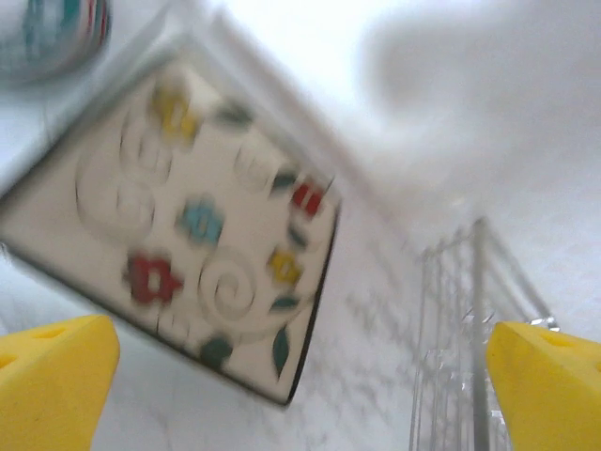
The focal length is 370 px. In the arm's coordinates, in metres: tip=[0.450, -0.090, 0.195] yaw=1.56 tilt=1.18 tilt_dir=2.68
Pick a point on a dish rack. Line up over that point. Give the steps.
Dish rack: pixel (476, 287)
Where the gripper would land: (73, 372)
Gap right in the image ~ 0.363 m
Gap up in the image ~ 0.112 m
Image right, in the arm's axes = (cos(yaw), sin(yaw)) = (cos(1.56), sin(1.56)) = (0.011, 1.000)
Image up, in the arm's axes = (-sin(yaw), cos(yaw)) = (-1.000, 0.011)
Move = gap right * image right + gap up * image up = 0.363 * (0.011, 1.000) + 0.112 * (-1.000, 0.011) = (-0.108, 0.364) m
New position = tip + move = (0.450, -0.090) + (-0.108, 0.364) = (0.342, 0.274) m
Distance to move = sqrt((-0.108)**2 + 0.364**2) = 0.380 m
Lined up before the move (within 0.02 m)? 0.380 >= 0.02, so no
